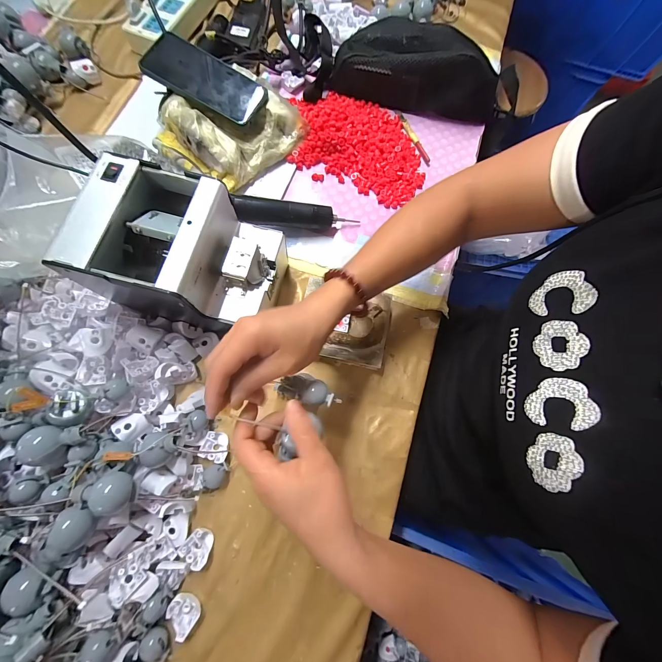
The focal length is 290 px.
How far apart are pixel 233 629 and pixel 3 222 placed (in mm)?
529

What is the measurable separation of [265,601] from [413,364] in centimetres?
32.5

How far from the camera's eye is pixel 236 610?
32.3 centimetres

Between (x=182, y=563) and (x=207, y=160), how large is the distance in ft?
1.690

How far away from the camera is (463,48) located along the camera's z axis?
1.522 feet

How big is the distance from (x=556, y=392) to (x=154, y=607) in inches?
16.65

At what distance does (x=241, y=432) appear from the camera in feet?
0.766

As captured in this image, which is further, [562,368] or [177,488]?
[177,488]

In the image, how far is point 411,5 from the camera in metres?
0.578

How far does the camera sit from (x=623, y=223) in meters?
0.187

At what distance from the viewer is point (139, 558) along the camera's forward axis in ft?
1.022

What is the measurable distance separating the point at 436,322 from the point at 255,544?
358 millimetres

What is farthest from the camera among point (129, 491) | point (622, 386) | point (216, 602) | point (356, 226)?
point (356, 226)

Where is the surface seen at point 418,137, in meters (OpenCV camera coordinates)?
(0.151, -0.334, 0.506)

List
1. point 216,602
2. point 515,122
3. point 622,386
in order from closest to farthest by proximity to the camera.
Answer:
point 622,386 < point 216,602 < point 515,122

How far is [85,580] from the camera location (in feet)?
0.966

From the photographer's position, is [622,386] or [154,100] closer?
[622,386]

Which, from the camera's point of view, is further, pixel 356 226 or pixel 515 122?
pixel 515 122

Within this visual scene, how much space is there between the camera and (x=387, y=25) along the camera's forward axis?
49.0 cm

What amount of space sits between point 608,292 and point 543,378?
64mm

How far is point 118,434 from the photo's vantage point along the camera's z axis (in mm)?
329

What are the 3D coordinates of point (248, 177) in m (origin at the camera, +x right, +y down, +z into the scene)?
(-0.127, -0.235, 0.448)

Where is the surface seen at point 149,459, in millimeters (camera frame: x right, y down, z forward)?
(-193, 136, 312)
